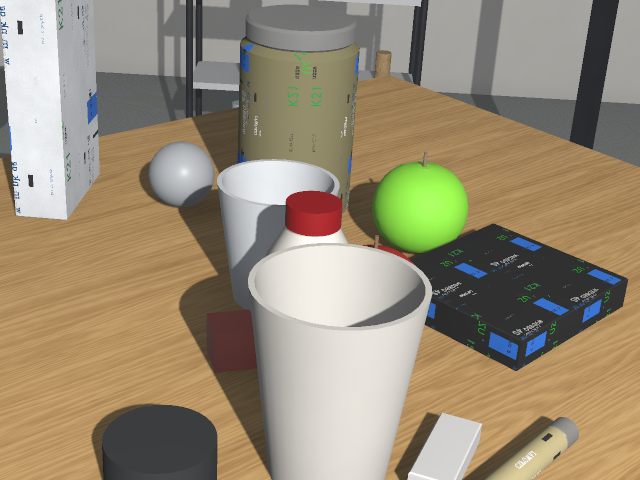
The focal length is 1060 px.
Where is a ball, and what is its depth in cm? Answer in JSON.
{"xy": [181, 174], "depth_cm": 76.9}
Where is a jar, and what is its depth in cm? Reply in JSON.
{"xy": [299, 88], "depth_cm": 72.5}
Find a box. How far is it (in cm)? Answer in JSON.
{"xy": [514, 294], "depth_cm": 65.6}
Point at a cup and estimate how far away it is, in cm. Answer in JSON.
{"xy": [334, 369], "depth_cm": 45.6}
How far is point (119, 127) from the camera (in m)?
2.70
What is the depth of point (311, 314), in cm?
52.7
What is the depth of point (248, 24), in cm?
73.4
